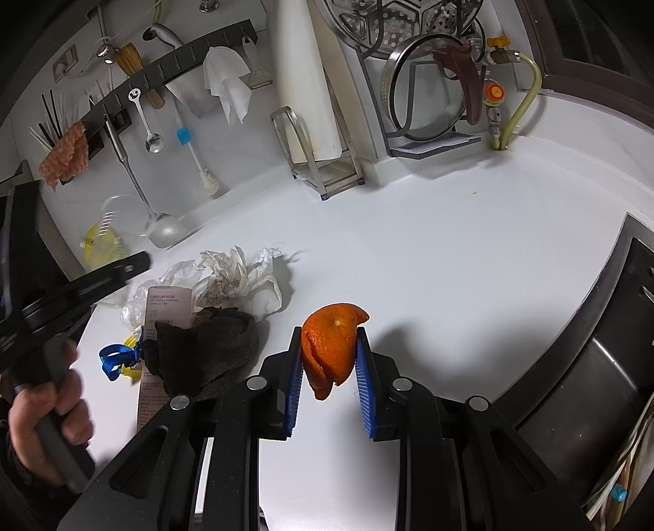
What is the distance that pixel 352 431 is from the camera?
0.133 m

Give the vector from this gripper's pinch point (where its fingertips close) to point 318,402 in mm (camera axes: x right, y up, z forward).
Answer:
(-8, -47, 26)

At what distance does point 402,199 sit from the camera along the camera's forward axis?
0.324 metres

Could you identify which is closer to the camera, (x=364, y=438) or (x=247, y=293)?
(x=364, y=438)

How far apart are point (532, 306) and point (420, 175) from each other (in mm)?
292

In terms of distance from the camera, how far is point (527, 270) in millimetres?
171

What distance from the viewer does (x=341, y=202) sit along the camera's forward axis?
14.76 inches

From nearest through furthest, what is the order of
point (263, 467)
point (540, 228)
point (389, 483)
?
point (389, 483) → point (263, 467) → point (540, 228)

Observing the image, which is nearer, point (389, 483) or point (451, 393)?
point (389, 483)

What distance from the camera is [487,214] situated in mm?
245

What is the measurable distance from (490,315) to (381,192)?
0.261m

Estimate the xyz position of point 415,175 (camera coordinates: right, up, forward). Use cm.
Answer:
(14.4, 17.1, 37.4)

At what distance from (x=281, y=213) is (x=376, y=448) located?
380 millimetres

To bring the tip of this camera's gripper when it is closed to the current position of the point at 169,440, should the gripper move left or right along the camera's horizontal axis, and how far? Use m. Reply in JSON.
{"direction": "left", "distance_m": 0.044}

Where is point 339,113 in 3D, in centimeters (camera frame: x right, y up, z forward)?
(1.5, 22.6, 29.1)

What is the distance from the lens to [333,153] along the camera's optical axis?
29.5cm

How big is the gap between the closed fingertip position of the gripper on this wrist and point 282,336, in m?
0.091

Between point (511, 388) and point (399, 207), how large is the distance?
0.256 meters

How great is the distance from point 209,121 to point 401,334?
1.848ft

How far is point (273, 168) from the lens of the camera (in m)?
0.553

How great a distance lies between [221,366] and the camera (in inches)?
6.84

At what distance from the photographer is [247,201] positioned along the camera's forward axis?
1.817 ft

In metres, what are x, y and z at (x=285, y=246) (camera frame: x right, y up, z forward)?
(-0.057, 0.043, 0.326)

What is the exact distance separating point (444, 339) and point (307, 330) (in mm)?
105

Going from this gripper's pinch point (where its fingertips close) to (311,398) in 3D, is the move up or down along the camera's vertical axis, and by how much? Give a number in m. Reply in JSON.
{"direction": "down", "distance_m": 0.045}

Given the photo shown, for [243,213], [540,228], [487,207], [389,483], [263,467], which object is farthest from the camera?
[243,213]

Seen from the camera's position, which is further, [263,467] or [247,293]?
[247,293]
